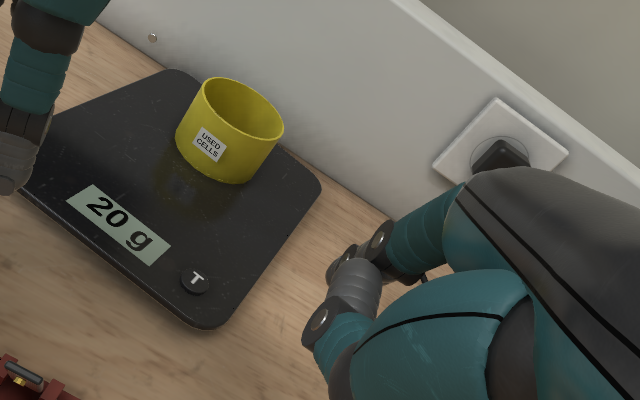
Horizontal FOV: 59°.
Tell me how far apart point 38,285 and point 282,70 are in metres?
0.28

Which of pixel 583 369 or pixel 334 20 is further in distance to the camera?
pixel 334 20

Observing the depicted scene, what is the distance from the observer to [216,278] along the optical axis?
1.142ft

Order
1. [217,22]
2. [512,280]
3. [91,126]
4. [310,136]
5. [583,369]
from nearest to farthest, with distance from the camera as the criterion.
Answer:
[583,369] → [512,280] → [91,126] → [217,22] → [310,136]

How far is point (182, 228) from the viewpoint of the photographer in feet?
1.19

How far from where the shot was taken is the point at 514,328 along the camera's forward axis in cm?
8.5

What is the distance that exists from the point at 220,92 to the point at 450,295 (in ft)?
1.22

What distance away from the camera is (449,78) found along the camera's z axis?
479 mm

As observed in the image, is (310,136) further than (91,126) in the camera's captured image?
Yes

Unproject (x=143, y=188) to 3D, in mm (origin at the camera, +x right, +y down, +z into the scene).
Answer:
(-114, -7, 366)

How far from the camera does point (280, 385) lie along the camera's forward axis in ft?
1.13

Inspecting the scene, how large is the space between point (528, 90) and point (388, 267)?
1.277 ft

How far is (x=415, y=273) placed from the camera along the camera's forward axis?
171 mm

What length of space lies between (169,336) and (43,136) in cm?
15.4

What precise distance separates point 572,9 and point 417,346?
0.57 meters

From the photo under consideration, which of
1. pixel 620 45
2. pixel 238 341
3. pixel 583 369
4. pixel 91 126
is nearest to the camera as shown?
pixel 583 369

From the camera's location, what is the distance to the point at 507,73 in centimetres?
50.5

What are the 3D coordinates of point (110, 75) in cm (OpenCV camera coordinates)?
(-17.0, -10.1, 46.2)

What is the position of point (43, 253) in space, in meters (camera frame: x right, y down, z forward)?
(-0.152, 0.029, 0.312)

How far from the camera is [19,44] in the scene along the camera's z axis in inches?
7.35

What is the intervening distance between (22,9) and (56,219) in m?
0.16

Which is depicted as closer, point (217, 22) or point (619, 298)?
point (619, 298)

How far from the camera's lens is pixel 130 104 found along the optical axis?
41.9 cm
